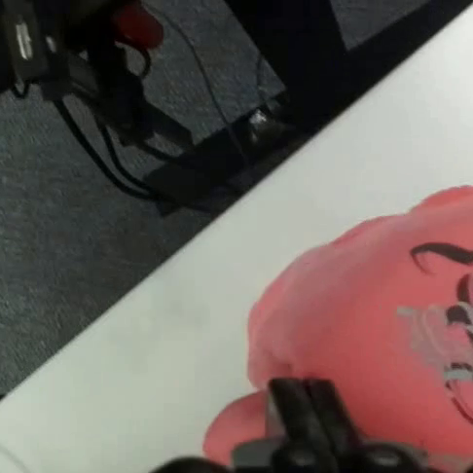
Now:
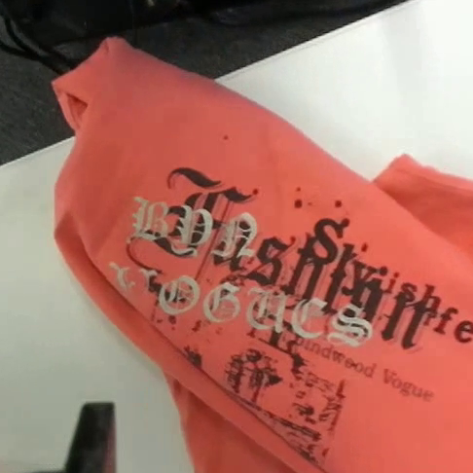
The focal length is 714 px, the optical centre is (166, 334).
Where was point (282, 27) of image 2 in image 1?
hidden
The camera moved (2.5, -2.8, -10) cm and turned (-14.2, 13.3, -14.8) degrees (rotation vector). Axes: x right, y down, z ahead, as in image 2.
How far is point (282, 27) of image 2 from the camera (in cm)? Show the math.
Match in image 1: hidden, so can't triangulate
Depth ≈ 109.6 cm
